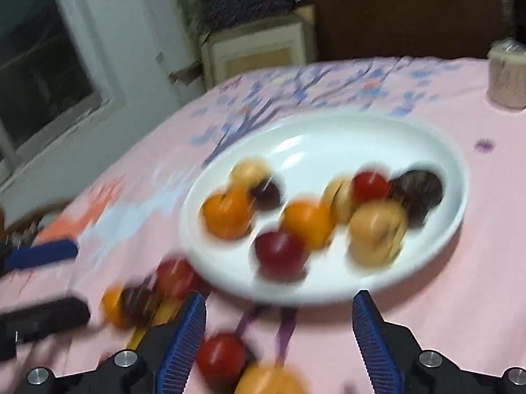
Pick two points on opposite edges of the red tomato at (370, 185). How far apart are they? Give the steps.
True span ≈ 2.8 cm
Edge pixels: (351, 190), (388, 181)
Span in the image = √((388 − 351)² + (190 − 181)²) = 38 px
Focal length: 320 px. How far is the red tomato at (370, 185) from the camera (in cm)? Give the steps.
Distance from the camera = focal length × true span ÷ span in the image = 320 × 2.8 ÷ 38 = 23.6 cm
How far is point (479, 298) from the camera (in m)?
0.179
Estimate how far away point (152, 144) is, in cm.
52.6
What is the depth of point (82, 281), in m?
0.294
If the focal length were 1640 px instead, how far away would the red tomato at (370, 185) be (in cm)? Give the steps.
Distance from the camera = focal length × true span ÷ span in the image = 1640 × 2.8 ÷ 38 = 120.8 cm
